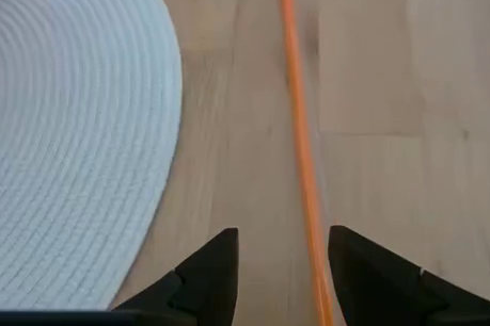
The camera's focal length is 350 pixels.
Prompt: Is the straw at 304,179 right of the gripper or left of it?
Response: right

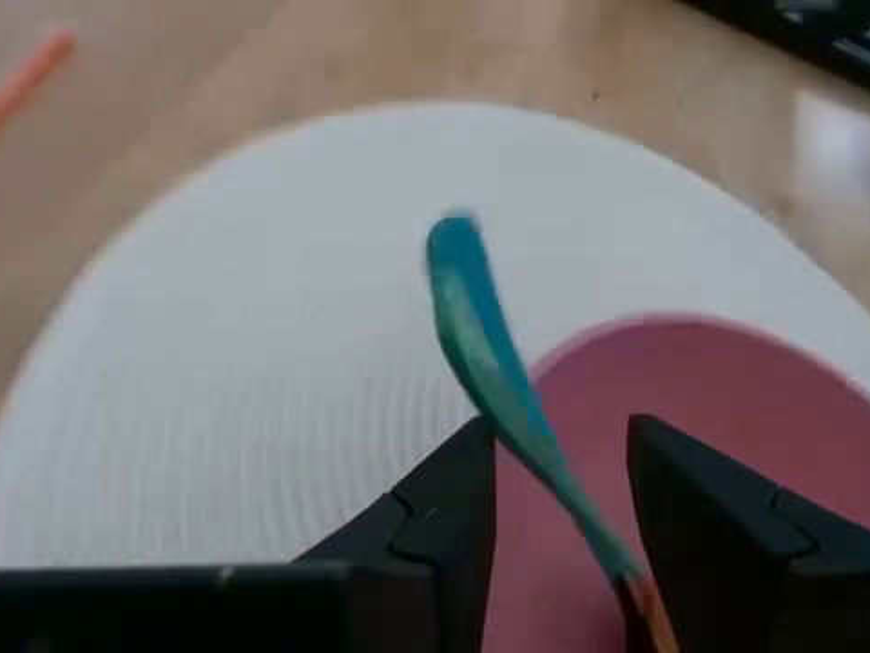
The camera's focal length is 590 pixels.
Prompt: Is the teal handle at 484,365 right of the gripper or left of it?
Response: left

